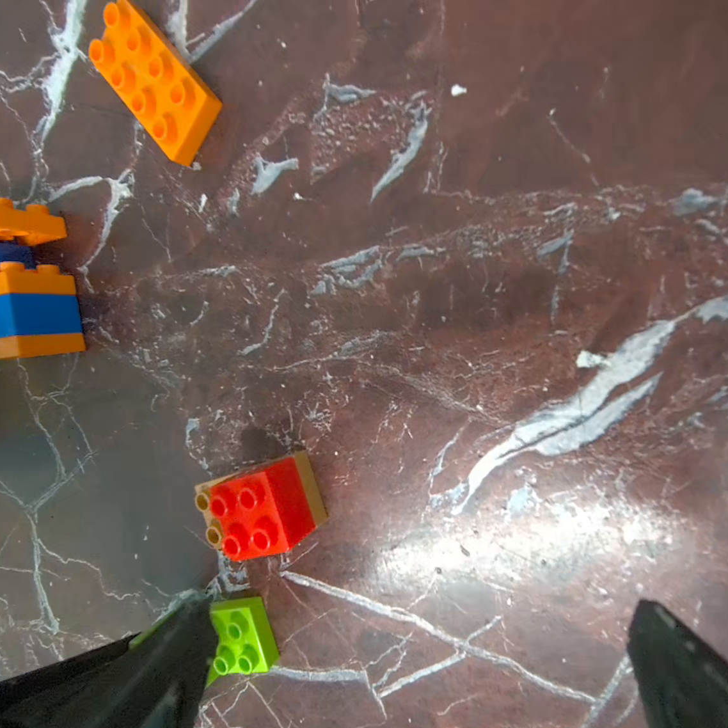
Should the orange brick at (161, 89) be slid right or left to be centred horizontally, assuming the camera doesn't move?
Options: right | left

right

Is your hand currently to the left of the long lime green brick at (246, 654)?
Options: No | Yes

No

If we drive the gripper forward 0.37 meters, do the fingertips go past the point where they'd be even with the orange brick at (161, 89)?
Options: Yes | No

Yes

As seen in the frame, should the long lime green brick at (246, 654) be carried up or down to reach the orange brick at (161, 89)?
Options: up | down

up

